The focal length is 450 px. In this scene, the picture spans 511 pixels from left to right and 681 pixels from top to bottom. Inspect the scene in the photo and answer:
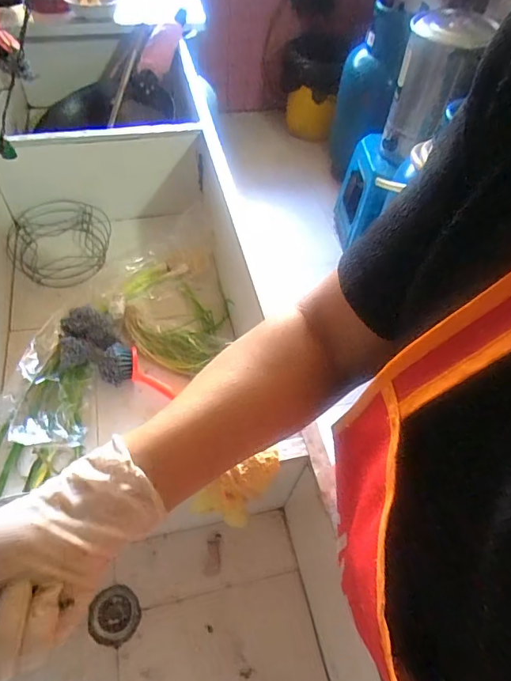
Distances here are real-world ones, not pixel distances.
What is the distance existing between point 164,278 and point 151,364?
20.1 centimetres

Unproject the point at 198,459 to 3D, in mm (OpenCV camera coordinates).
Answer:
(-36, 74, 281)

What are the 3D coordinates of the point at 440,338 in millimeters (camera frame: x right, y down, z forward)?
(83, -1, 205)

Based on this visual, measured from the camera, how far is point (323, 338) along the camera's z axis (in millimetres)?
321

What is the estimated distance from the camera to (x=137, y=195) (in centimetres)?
96.9

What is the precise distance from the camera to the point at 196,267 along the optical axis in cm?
90.9

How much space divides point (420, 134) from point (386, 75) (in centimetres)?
57.5

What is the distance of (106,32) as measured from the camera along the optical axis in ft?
3.818

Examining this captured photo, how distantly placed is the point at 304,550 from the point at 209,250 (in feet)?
1.917

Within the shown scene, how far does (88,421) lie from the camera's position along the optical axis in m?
0.708

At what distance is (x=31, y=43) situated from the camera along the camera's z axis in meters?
1.158

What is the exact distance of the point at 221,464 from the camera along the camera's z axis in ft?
0.936

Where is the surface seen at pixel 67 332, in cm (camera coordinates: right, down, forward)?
(-31.8, -1.4, 74.9)

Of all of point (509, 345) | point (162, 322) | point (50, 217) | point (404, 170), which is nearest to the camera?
point (509, 345)

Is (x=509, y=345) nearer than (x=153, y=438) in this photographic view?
Yes

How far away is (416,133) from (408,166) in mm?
296

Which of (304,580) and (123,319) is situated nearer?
(304,580)

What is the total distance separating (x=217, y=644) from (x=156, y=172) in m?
0.843

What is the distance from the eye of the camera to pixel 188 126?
35.00 inches

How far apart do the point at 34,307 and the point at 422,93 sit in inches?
53.06

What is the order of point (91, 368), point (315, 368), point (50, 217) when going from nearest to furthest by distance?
point (315, 368)
point (91, 368)
point (50, 217)

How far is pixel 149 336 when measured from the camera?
2.635 ft
